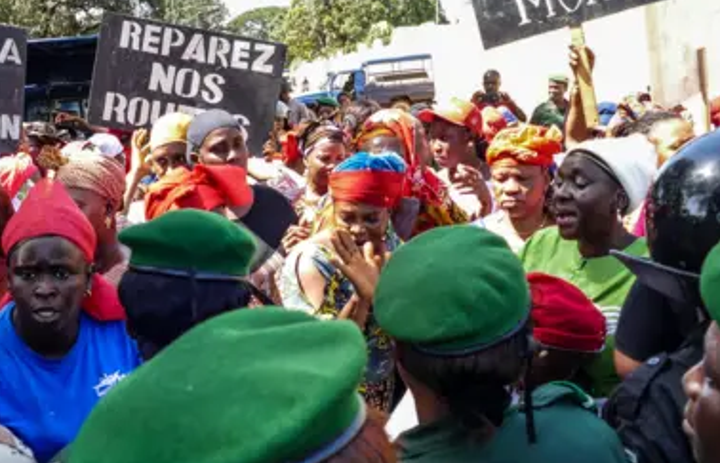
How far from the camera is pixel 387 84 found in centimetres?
2933

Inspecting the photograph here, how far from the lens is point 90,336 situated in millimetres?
2961

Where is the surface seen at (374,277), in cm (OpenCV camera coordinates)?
(5, 16, 368)

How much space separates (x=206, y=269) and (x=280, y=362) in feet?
4.16

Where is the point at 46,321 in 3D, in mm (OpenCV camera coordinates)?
(-858, 245, 2827)

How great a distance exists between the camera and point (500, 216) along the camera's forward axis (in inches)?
190

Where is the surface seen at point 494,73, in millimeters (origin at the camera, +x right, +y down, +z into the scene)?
(1449, -1711, 11500)

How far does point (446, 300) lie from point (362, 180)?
2028 mm

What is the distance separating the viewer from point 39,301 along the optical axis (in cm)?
284

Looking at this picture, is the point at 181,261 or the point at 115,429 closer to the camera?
the point at 115,429

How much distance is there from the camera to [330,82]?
30.5 metres

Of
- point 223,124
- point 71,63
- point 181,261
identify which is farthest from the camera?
point 71,63

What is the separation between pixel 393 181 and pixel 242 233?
1.44 meters

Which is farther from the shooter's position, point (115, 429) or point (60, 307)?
point (60, 307)

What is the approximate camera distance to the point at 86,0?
2121 inches

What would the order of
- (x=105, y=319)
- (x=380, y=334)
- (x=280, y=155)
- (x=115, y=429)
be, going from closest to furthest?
(x=115, y=429) → (x=105, y=319) → (x=380, y=334) → (x=280, y=155)

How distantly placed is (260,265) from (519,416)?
86.7 inches

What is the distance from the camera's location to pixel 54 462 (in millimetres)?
1892

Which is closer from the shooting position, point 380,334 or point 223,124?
point 380,334

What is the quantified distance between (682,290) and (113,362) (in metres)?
1.58

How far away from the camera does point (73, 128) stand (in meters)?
12.1

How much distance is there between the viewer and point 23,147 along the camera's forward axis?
912cm

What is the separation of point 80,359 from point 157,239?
0.62m
